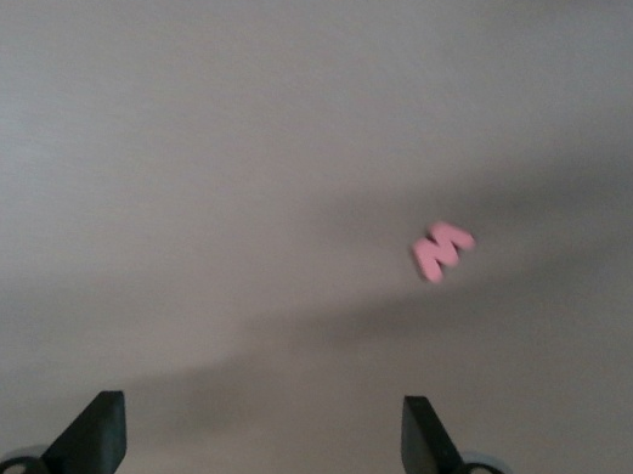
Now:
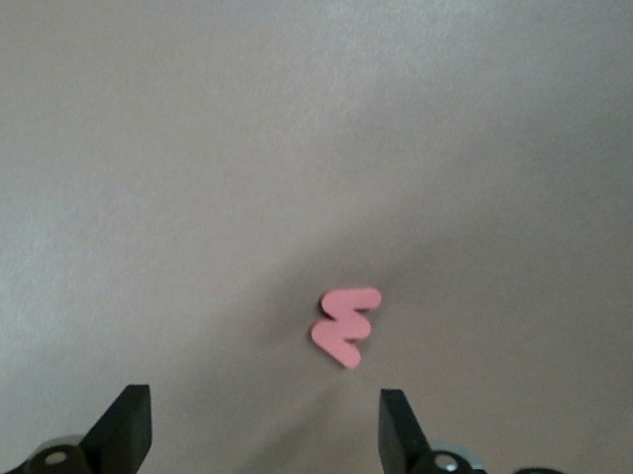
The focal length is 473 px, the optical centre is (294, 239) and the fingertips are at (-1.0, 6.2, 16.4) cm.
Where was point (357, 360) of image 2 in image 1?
[441, 279]
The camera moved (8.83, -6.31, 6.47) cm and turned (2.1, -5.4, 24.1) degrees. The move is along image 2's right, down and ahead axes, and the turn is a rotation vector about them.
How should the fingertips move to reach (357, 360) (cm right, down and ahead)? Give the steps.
Match in image 1: (441, 279)
Lens distortion: small
With the camera's turn undone = (441, 279) rotated by (-2.1, 5.4, -24.1) degrees = (498, 222)
Parallax in x = 498 - 357 = 141 px
Pixels from centre = 498 - 294 = 204 px
Depth = (focal length × move right - pixels from centre × move ahead) / parallax = (473 × 8.83 - 204 × 6.47) / 141 = (4176.59 - 1319.88) / 141 = 2856.71 / 141 = 20.3 cm
Right of the camera = (x - centre x) × depth / focal length = (357 - 294) × 20.3 / 473 = 2.7 cm
Down from the camera = (y - centre y) × depth / focal length = (360 - 239) × 20.3 / 473 = 5.2 cm
From the fingertips = (right, down, depth) - fingertips = (2.7, 5.2, 20.3) - (-1.0, 6.2, 16.4) = (3.7, -1.0, 3.9) cm
If I closed now, would that point be between the fingertips? no
